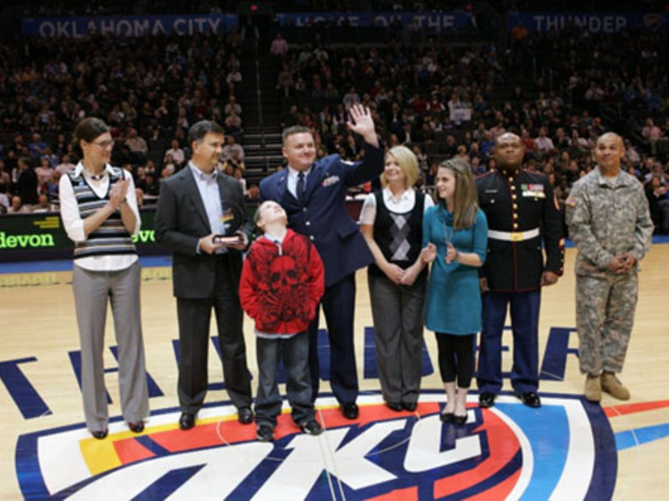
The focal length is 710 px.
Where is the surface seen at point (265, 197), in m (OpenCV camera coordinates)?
(-0.45, -0.35, 4.65)

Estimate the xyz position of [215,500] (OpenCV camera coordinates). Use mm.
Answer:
(-602, 1261, 3579)

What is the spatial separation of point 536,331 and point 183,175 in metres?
2.58

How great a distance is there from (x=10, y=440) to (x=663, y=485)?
381 centimetres

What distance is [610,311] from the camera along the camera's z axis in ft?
16.2

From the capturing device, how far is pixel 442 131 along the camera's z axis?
17726 millimetres

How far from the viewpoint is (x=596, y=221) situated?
4.80 metres

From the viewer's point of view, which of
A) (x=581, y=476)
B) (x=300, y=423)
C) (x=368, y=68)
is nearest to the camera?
(x=581, y=476)

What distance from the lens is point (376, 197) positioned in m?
4.77

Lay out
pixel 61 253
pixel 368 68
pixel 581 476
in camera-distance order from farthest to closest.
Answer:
pixel 368 68 > pixel 61 253 > pixel 581 476

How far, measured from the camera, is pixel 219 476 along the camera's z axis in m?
3.85

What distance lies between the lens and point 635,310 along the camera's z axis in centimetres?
739

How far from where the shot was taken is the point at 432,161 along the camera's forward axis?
16.4 meters

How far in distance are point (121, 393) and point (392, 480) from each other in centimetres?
188

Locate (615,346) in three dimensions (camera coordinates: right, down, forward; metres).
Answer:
(1.96, 0.67, 4.97)

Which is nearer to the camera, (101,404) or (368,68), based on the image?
(101,404)

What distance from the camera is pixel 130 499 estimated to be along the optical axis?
3.61m

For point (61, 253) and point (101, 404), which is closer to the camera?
point (101, 404)

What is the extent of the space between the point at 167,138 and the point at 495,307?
13176mm

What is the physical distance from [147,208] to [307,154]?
863 cm

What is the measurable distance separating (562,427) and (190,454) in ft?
7.50

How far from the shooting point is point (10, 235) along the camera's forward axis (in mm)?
12275

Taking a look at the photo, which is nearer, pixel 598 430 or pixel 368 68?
pixel 598 430
